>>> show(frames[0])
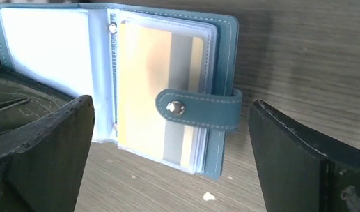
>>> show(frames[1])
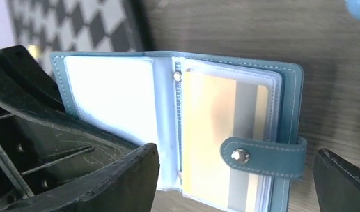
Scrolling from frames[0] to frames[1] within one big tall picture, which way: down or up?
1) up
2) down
1
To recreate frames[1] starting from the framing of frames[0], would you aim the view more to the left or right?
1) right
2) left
2
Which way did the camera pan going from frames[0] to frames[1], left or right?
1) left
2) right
1
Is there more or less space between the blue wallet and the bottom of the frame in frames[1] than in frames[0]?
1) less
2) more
1
